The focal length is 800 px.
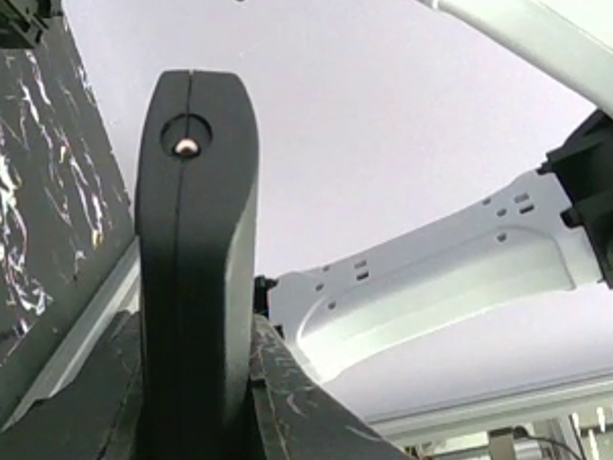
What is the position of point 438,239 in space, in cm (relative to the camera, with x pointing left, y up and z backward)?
(-7.9, -0.6, -49.6)

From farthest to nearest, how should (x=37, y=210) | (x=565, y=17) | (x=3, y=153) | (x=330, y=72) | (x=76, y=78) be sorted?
(x=330, y=72)
(x=76, y=78)
(x=37, y=210)
(x=3, y=153)
(x=565, y=17)

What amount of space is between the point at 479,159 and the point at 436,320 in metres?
0.354

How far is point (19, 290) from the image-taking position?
0.486 meters

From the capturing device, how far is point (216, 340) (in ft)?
0.292

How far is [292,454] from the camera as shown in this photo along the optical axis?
0.274 feet

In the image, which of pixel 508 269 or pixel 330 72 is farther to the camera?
pixel 330 72

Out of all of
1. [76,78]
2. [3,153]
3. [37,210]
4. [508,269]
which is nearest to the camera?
[508,269]

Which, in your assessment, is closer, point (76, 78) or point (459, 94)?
point (76, 78)

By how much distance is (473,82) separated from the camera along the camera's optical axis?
791mm

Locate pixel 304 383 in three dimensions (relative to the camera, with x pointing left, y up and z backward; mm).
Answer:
(0, -21, -108)

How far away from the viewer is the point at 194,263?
84 millimetres

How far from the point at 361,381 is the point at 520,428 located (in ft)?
0.681

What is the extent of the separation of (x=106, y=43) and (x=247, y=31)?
0.139 metres

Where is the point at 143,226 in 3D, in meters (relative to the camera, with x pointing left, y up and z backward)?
(0.017, 0.000, -0.083)

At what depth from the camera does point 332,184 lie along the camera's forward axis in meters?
0.826

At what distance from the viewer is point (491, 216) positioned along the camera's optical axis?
0.487 metres

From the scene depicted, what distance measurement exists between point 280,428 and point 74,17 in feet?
2.329

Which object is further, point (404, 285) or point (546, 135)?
point (546, 135)

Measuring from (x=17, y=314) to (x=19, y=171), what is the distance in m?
0.107

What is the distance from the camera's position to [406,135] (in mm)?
808

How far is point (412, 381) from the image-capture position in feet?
2.985

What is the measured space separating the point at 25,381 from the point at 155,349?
418mm
